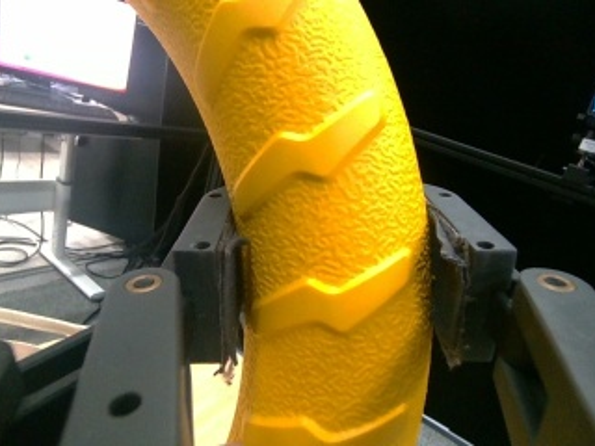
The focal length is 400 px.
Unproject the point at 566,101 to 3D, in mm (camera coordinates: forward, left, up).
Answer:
(948, -640, 291)

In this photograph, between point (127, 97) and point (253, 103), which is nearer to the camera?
point (253, 103)

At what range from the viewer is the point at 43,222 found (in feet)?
6.441

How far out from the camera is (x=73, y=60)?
1.574m

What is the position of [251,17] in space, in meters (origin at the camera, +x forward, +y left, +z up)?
(0.076, 0.009, 0.039)

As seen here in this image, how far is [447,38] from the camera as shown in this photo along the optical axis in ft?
3.474

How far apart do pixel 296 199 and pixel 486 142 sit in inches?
43.67

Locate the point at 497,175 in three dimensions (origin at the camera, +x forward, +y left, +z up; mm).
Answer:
(1051, -525, 125)

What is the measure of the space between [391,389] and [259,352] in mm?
29

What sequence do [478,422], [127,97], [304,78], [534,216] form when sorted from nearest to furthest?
[304,78], [534,216], [478,422], [127,97]

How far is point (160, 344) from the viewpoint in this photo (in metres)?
0.061

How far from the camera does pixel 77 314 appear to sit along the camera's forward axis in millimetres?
1555

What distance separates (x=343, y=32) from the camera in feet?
0.261

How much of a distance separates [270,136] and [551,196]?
1117 millimetres

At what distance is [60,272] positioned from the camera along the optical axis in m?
1.779

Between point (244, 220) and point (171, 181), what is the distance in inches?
69.83

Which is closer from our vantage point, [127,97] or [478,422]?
[478,422]

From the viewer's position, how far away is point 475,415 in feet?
4.292

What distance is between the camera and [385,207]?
8.3cm

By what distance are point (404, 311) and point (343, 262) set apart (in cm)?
1.8

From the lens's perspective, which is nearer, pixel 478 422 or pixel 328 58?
pixel 328 58

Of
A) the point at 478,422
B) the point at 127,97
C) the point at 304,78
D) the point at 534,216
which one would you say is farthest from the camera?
the point at 127,97
